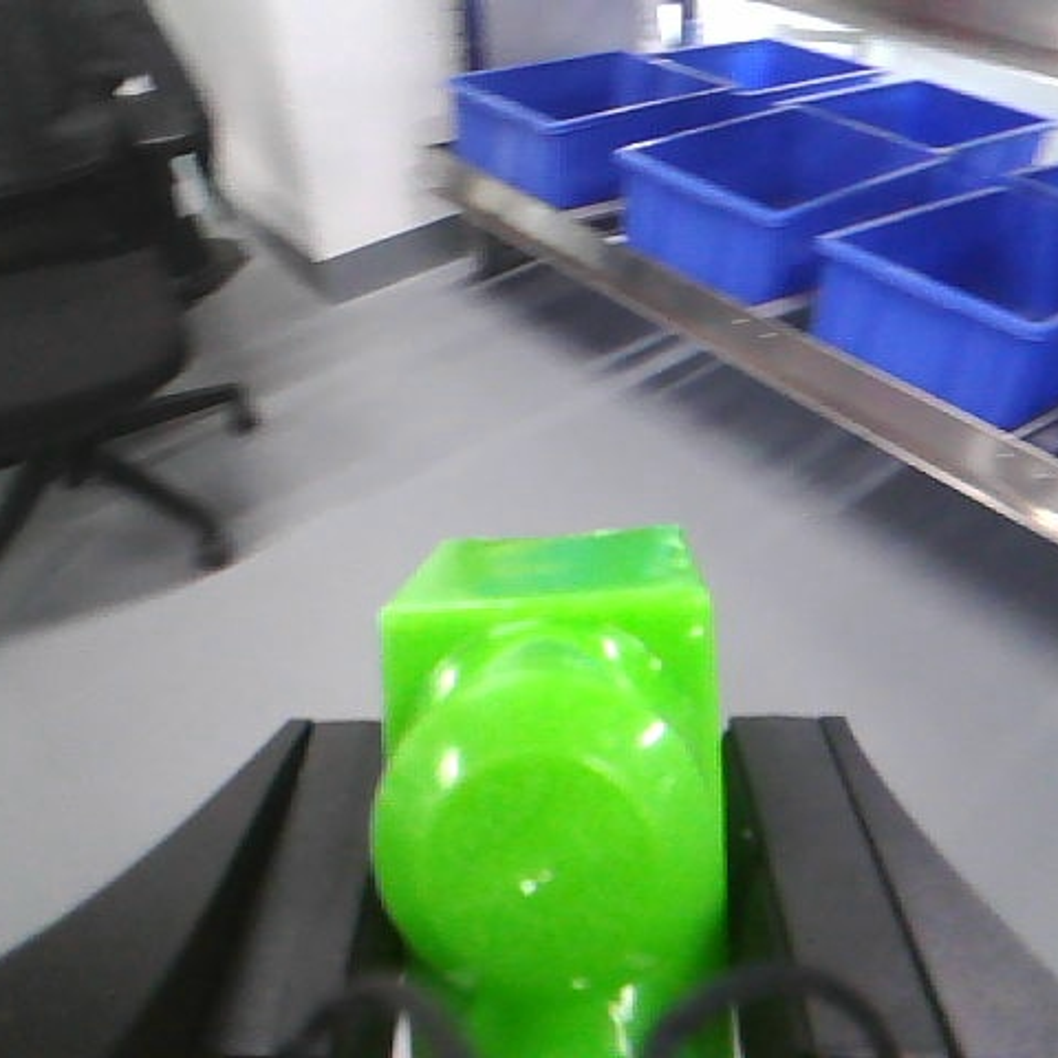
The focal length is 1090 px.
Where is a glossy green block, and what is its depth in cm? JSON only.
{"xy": [554, 640], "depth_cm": 10.2}
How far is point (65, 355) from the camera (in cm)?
152.5
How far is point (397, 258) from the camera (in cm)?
243.7
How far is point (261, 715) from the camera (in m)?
1.524
